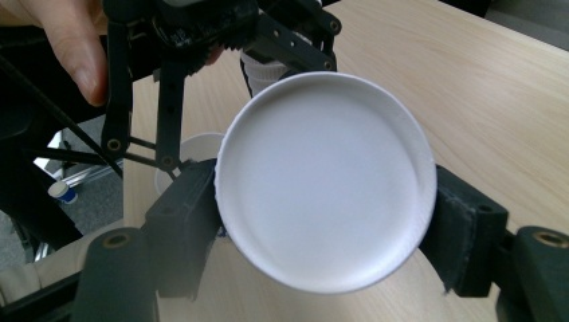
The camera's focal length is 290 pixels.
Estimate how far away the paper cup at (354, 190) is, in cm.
7.7
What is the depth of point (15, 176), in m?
0.413
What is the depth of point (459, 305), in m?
0.223
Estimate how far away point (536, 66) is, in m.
0.372
